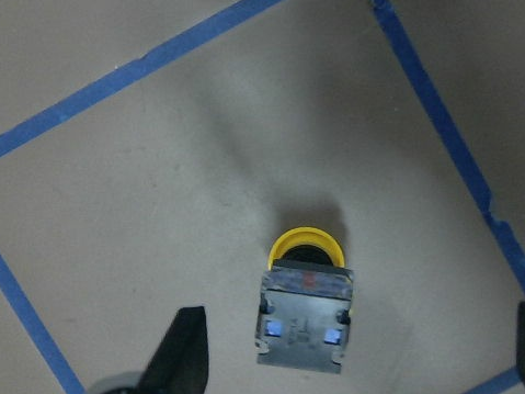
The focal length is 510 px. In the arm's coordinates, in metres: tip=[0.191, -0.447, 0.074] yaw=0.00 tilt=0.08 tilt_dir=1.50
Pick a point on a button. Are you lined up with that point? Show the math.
Button: at (304, 306)
Going straight down, the gripper lands at: (350, 276)
Offset right in the picture: about -0.018 m
Offset up in the picture: about -0.008 m
Picture right, in the arm's axes = (cos(yaw), sin(yaw)) = (cos(0.00), sin(0.00)) = (1.000, 0.000)
Picture up, in the arm's axes = (-sin(yaw), cos(yaw)) = (0.000, 1.000)
Move = offset right * picture right + offset up * picture up = -0.018 * (1.000, 0.000) + (-0.008) * (0.000, 1.000) = (-0.018, -0.008) m
Goal = tip + move = (0.191, -0.447) + (-0.018, -0.008) = (0.173, -0.455) m
Distance to move = sqrt((-0.018)^2 + (-0.008)^2) = 0.01970 m
Lined up (within 0.02 m)? 0.01970 < 0.02, so yes
